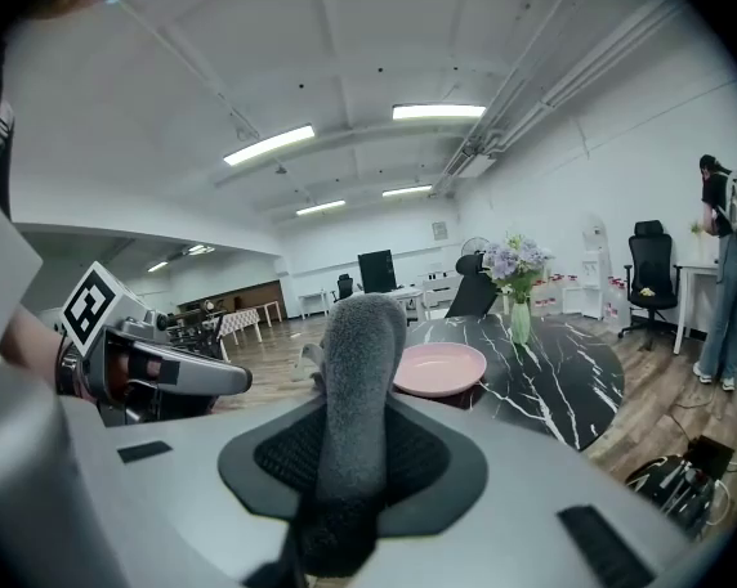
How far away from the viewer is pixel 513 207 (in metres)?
3.17

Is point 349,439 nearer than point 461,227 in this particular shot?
Yes

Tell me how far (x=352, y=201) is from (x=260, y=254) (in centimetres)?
301.6

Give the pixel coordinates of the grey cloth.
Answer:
(358,384)

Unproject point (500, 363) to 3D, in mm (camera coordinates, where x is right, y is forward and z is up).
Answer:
(343, 434, -178)

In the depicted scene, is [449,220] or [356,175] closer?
[356,175]

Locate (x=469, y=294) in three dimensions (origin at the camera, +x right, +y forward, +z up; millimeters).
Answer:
(638, 1151, 1)

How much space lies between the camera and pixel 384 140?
3.04 m

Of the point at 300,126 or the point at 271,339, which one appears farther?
the point at 271,339

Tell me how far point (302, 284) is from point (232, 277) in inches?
84.92

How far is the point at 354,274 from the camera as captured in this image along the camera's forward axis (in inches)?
227.47

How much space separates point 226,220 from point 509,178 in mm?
5807

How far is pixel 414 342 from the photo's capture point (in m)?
0.70

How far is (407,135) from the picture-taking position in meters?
2.89

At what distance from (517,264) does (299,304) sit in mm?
5984

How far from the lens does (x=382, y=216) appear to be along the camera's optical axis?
562.5cm

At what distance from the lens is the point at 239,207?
380.8cm

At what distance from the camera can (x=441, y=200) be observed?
5563mm
